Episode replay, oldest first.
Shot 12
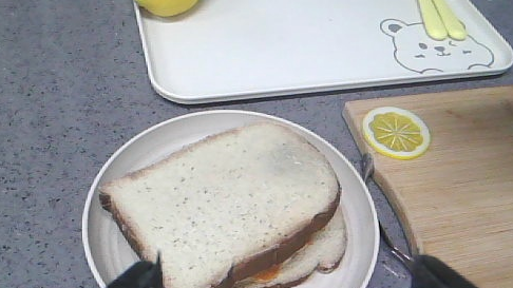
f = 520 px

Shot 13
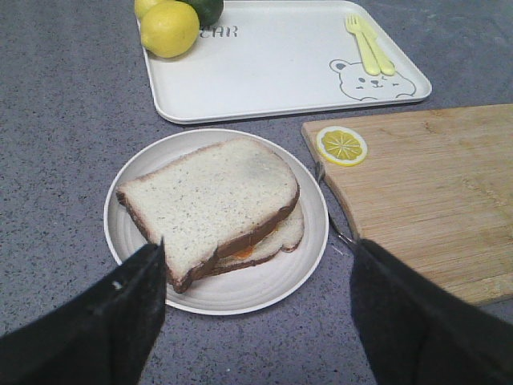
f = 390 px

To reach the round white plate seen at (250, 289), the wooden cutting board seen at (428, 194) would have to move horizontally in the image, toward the left.
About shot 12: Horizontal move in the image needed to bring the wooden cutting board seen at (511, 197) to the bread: left.
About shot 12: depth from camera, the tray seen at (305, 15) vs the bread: farther
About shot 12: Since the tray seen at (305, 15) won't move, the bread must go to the right in the image to meet it.
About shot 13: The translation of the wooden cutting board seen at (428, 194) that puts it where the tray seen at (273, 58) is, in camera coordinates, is 156 millimetres left, 188 millimetres up and 150 millimetres forward.
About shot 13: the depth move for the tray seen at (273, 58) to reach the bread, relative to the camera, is closer
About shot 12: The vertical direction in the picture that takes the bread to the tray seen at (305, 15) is up.
